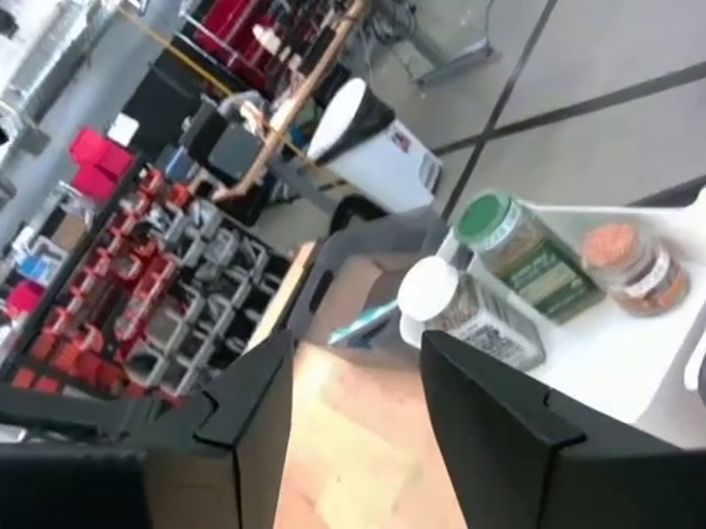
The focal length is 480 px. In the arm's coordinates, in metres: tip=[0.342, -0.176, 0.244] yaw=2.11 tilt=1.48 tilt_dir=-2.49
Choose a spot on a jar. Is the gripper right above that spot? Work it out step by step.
Jar: pixel (518, 249)
Going straight down, the gripper lands: right of the picture
Error right in the picture ≈ 0.024 m (measured parallel to the ground, though from here the point appears left of the landing spot)
Error up in the picture ≈ 0.186 m
Picture right, in the arm's axes = (cos(yaw), sin(yaw)) = (cos(2.11), sin(2.11)) = (-0.513, 0.858)
Picture up, in the arm's axes = (-sin(yaw), cos(yaw)) = (-0.858, -0.513)
Move = error right × picture right + error up × picture up = 0.024 × (-0.513, 0.858) + 0.186 × (-0.858, -0.513) = (-0.172, -0.075) m
New position = tip + move = (0.342, -0.176) + (-0.172, -0.075) = (0.170, -0.251) m
Length of the move = √((-0.172)² + (-0.075)²) = 0.188 m
Lined up (within 0.02 m)? 0.188 ≥ 0.02, so no
